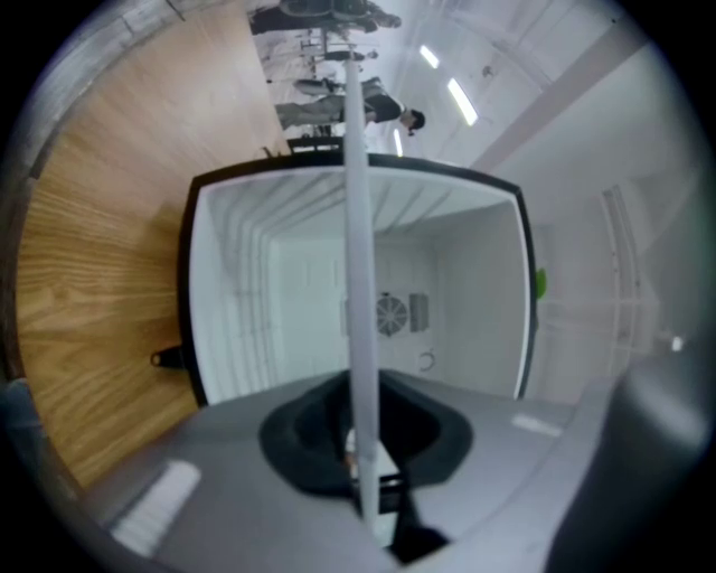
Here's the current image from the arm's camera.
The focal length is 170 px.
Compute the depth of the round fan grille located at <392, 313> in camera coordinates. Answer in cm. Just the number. 35.3
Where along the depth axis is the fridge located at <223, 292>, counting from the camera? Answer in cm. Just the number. 17.9
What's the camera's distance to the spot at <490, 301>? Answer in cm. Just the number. 22.9
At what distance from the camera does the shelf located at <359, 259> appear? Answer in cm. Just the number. 7.4
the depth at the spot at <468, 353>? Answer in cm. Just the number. 27.5
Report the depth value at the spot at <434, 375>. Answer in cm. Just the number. 35.9
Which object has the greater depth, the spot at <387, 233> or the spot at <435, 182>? spot at <387, 233>
